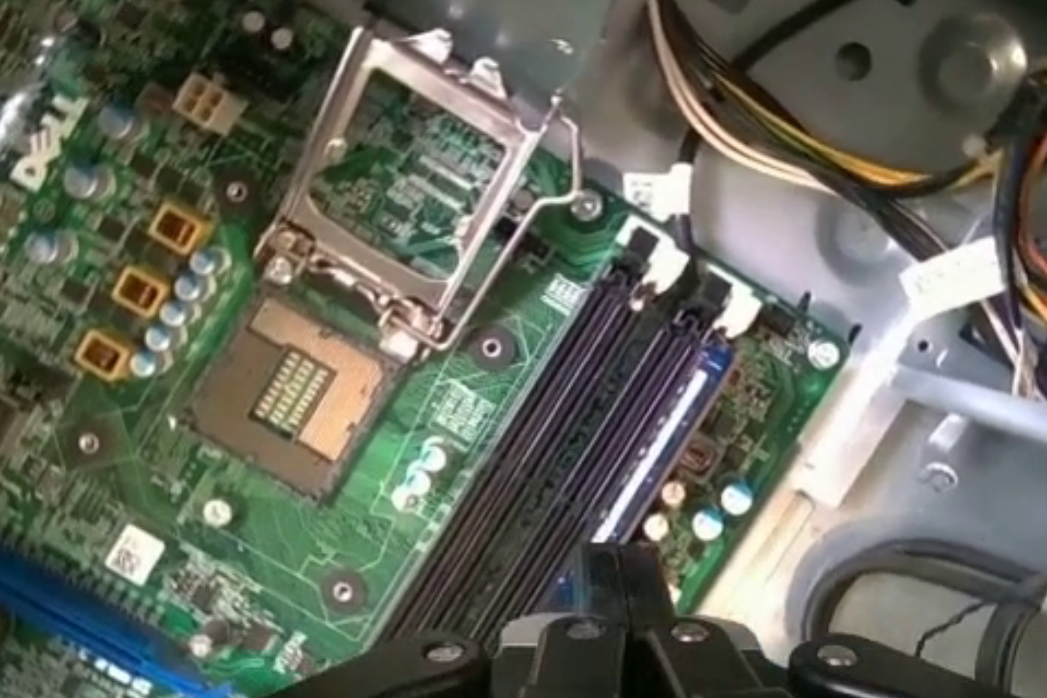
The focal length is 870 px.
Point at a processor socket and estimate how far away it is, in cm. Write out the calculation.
Location: (304, 379)
Edge pixels: (221, 354), (362, 435)
Span in pixels = √((362 − 221)² + (435 − 354)²) = 163 px
Real span ≈ 4.1 cm
Depth = focal length × real span / span in pixels = 870 × 4.1 / 163 = 21.9 cm
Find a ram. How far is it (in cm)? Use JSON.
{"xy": [652, 429], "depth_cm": 21.9}
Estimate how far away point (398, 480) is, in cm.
22.5
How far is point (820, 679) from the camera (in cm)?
10.6
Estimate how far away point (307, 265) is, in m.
0.21
